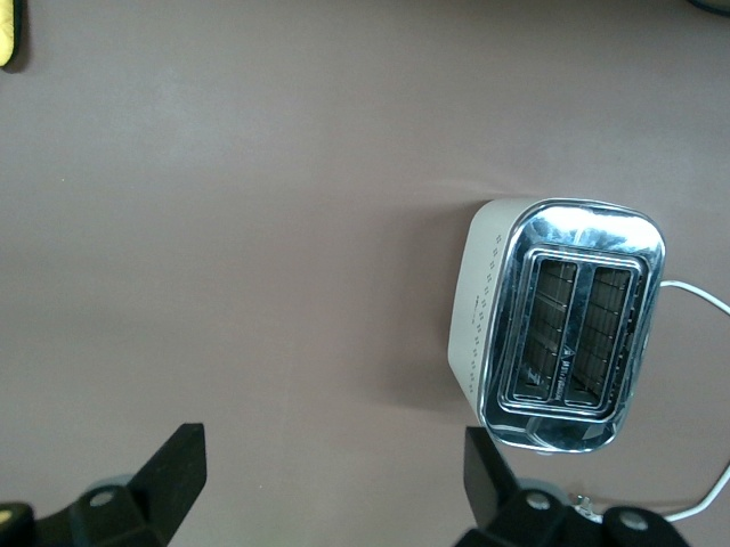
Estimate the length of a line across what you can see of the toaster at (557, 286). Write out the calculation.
True size ~ 24.4 cm
Edge pixels: (525, 447), (575, 199)
Apparent size = sqrt((575 - 525)**2 + (447 - 199)**2) = 253 px
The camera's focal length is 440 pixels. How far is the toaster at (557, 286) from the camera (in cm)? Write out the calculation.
Depth = focal length * true size / apparent size = 440 * 24.4 / 253 = 42.4 cm
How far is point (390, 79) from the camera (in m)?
0.544
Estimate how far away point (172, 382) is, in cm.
60.5
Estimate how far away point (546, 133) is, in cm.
55.9
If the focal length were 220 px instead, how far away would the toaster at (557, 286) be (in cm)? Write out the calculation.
Depth = focal length * true size / apparent size = 220 * 24.4 / 253 = 21.2 cm
